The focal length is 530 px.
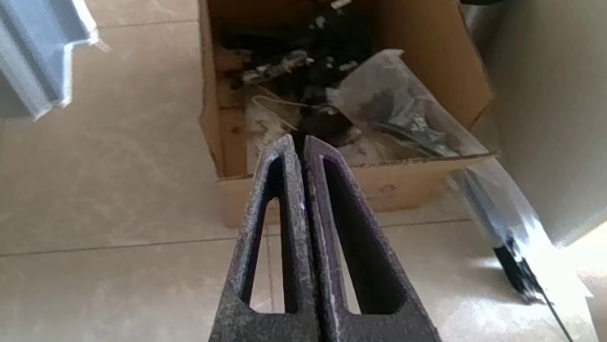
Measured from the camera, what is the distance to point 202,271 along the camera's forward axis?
1071mm

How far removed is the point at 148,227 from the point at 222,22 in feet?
1.761

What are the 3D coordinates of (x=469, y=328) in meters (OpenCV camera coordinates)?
(0.320, 0.309, 1.067)

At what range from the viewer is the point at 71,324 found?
1007 mm

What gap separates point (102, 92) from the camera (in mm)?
1235

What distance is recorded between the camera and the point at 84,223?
1.096 m

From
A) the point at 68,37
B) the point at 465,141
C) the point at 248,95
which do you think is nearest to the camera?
the point at 68,37

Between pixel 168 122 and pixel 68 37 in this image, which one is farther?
pixel 168 122

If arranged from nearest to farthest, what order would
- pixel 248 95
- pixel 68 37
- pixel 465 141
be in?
pixel 68 37 < pixel 465 141 < pixel 248 95

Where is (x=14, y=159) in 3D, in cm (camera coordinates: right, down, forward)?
(-66.7, -2.7, 114.1)

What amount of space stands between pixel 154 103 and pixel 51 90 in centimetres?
97.4

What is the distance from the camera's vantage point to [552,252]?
1089 mm

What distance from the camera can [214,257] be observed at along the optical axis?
1.086m

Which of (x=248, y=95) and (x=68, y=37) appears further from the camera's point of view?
(x=248, y=95)

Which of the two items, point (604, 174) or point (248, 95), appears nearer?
point (604, 174)

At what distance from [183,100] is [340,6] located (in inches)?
18.03

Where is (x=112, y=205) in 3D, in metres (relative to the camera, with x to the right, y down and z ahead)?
(-0.423, 0.074, 1.118)

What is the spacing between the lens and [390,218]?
1.137 metres

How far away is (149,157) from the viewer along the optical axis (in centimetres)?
117.4

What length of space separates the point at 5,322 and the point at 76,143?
0.414 m

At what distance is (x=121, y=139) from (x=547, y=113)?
89.8 cm

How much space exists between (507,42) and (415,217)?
0.419 meters

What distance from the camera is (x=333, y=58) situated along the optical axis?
4.221ft
